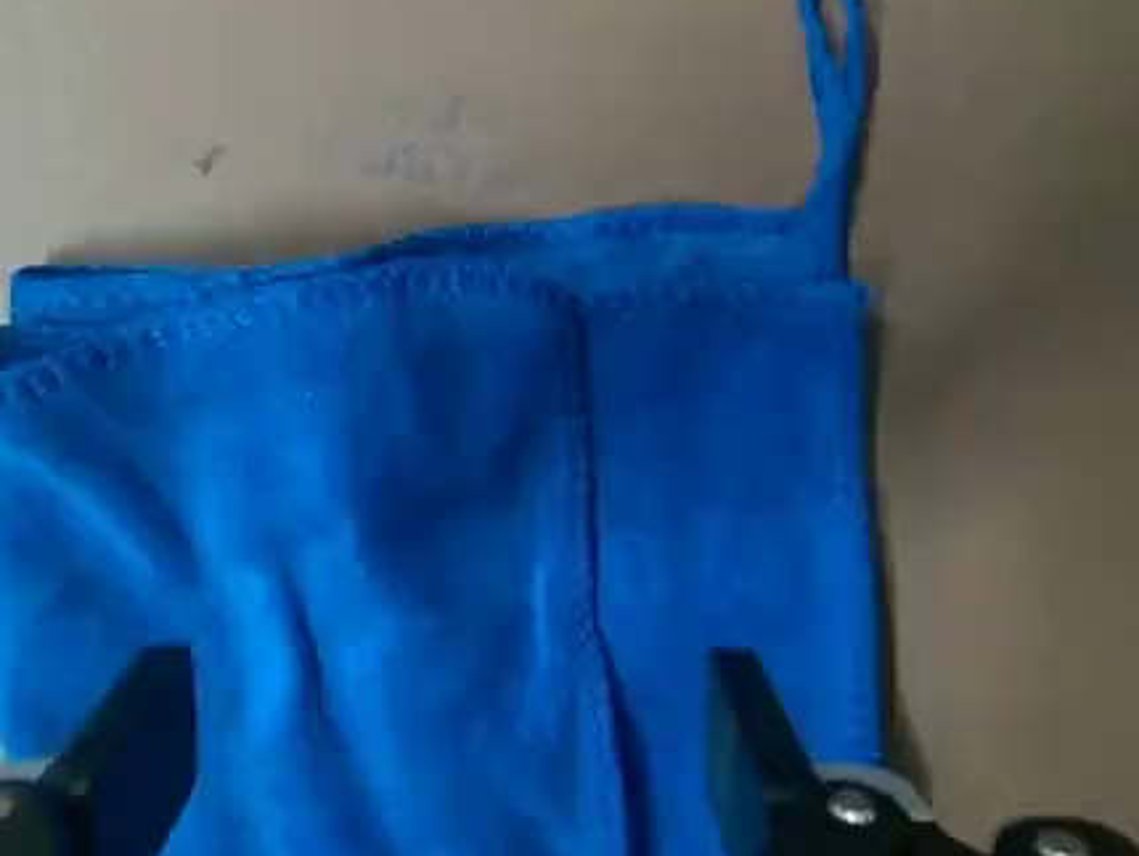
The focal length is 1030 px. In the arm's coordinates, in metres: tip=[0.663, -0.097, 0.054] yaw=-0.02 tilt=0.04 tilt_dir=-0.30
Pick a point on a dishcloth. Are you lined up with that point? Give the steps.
Dishcloth: at (430, 571)
Going straight down, the gripper lands at: (459, 584)
Error right in the image ≈ -0.006 m
Error up in the image ≈ 0.003 m
Image right, in the arm's axes = (cos(yaw), sin(yaw)) = (cos(-0.02), sin(-0.02)) = (1.000, -0.020)
Image up, in the arm's axes = (-sin(yaw), cos(yaw)) = (0.020, 1.000)
Move = error right * image right + error up * image up = -0.006 * (1.000, -0.020) + 0.003 * (0.020, 1.000) = (-0.006, 0.003) m
Target = tip + move = (0.663, -0.097) + (-0.006, 0.003) = (0.657, -0.094) m
Length of the move = sqrt((-0.006)^2 + 0.003^2) = 0.007 m
Lined up (within 0.02 m)? 0.007 < 0.02, so yes
